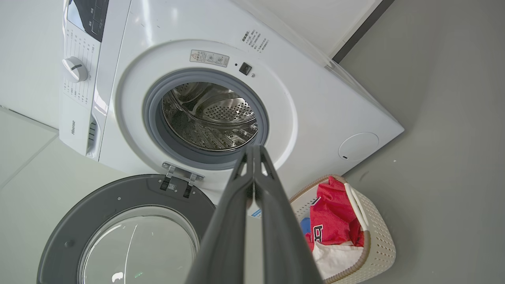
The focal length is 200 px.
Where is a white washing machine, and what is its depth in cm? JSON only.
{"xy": [141, 83], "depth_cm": 45.6}
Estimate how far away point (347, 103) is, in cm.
46.7
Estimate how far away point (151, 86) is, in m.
0.462
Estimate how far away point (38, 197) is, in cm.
78.0
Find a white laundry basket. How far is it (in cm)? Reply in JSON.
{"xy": [376, 260], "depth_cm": 38.8}
